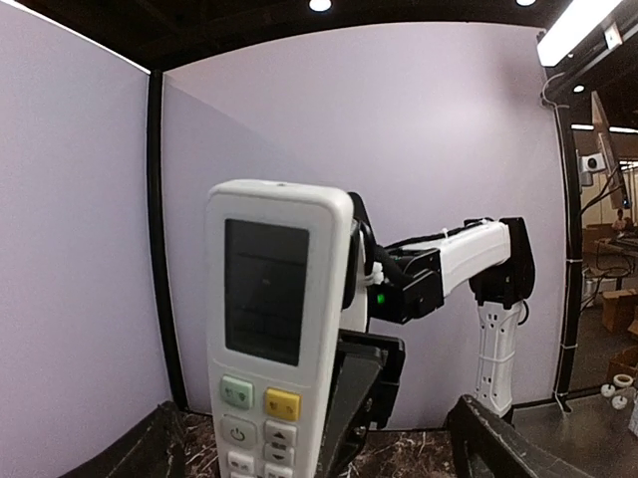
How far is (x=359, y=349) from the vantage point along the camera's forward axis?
179 mm

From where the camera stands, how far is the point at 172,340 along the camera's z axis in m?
0.868

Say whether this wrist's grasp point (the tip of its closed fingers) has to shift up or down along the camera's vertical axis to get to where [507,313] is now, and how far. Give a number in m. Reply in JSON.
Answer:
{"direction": "down", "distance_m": 0.051}

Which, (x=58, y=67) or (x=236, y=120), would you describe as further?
(x=236, y=120)

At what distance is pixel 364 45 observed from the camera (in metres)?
0.695

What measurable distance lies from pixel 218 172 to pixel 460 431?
804 mm

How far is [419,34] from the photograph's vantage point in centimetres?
66.0

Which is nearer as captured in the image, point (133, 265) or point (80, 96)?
point (80, 96)

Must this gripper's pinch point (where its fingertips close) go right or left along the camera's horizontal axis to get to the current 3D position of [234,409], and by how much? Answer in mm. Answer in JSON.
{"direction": "left", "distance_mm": 26}

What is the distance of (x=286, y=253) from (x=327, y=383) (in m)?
0.039

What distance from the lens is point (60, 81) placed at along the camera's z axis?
51.6cm

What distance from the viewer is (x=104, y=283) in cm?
66.4

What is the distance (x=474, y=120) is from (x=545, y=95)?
0.616ft

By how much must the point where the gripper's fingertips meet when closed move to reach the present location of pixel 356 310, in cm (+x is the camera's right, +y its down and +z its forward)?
(3.2, -0.2, 16.0)

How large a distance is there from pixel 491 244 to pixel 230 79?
0.712 meters

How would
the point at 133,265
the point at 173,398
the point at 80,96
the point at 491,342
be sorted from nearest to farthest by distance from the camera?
the point at 491,342 → the point at 80,96 → the point at 133,265 → the point at 173,398

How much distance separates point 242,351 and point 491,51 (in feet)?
2.708

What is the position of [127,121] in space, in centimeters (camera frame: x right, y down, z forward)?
(-46.2, -29.9, 74.2)

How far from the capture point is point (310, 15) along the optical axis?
7.185 ft

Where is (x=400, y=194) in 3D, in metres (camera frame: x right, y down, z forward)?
(0.190, -0.098, 0.706)

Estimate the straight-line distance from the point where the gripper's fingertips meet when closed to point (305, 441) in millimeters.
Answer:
9

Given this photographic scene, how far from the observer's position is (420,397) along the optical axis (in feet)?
2.341

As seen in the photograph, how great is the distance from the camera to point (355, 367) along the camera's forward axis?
16.4cm

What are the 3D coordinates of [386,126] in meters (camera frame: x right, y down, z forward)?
(0.164, -0.246, 0.702)

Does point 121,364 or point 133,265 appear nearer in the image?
point 121,364

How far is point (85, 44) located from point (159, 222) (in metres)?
0.497

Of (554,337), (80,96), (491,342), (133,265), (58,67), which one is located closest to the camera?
(491,342)
